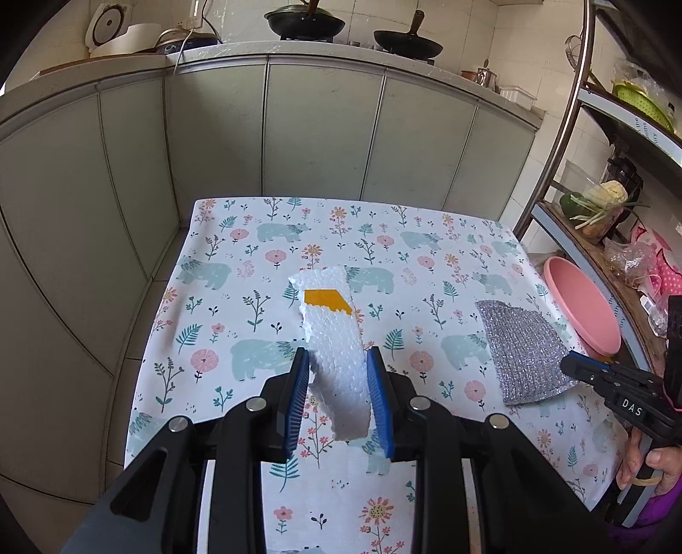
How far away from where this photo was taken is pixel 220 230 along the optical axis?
0.292 metres

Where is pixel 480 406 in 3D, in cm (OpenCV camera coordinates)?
(12.1, 10.0, 18.6)

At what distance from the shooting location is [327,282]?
0.152 meters

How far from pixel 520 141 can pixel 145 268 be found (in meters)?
1.588

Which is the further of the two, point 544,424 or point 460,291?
point 460,291

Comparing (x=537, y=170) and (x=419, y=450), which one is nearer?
(x=419, y=450)

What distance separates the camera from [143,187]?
2.041 feet

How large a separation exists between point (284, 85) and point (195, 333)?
0.836 metres

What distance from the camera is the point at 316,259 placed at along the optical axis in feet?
0.920

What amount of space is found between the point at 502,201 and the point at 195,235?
1322mm

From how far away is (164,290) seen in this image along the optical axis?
0.774 metres

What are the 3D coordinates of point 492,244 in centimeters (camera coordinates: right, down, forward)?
(24.9, -7.3, 36.9)

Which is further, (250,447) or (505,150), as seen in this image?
(505,150)

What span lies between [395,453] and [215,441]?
0.184ft

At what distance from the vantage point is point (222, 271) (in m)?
0.249

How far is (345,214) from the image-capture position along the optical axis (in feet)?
1.125

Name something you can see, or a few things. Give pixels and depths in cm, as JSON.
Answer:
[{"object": "tablecloth", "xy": [239, 239], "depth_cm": 28.6}, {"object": "foam", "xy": [337, 341], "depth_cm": 13.0}]

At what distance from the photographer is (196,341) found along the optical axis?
0.190 m
